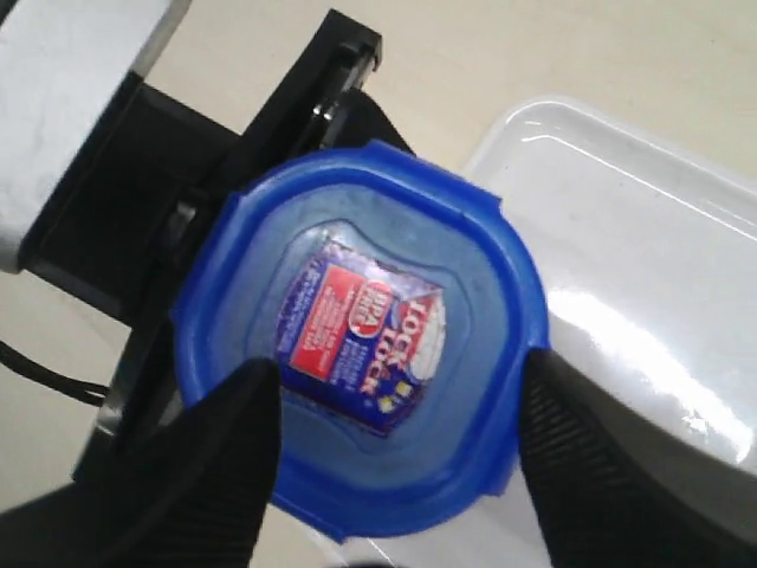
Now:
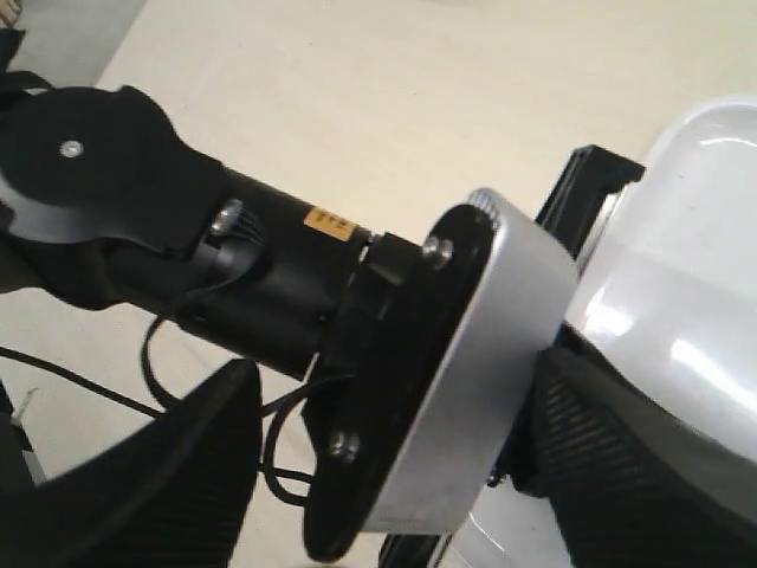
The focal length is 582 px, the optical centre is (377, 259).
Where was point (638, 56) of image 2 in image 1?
[478, 46]
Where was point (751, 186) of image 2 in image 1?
[559, 181]
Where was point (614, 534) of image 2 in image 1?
on the gripper
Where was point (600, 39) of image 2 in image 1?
[446, 25]
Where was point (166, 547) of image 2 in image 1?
on the gripper
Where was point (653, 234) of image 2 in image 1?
hidden
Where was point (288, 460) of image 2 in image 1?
hidden
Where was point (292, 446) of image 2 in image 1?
hidden
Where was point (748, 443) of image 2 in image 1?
hidden
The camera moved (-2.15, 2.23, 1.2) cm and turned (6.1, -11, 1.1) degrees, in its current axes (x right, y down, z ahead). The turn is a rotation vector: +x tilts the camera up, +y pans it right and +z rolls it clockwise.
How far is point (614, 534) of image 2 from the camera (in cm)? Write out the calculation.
Same point in image 1: it moves with the camera, so can't triangulate
Estimated depth ≈ 8.3 cm
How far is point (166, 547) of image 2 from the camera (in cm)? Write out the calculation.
Same point in image 1: it moves with the camera, so can't triangulate
Estimated depth ≈ 7.1 cm
